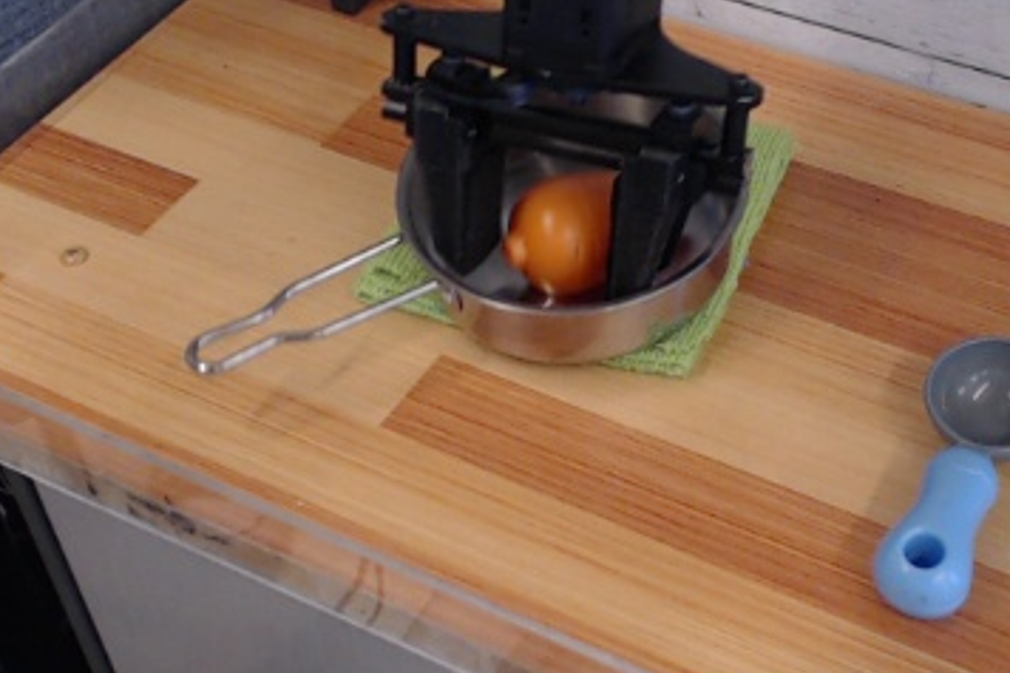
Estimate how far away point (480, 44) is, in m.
0.435
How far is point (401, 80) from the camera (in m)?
0.453
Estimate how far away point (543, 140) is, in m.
0.446
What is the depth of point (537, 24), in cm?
42.1
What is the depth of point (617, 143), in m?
0.439
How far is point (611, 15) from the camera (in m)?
0.415
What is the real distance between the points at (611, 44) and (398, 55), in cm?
6.3
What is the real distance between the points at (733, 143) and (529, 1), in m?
0.061
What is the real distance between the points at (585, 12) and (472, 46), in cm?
3.4
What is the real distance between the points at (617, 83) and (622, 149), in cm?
2.1
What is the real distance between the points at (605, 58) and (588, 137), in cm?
2.7
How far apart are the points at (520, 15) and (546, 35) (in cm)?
0.8
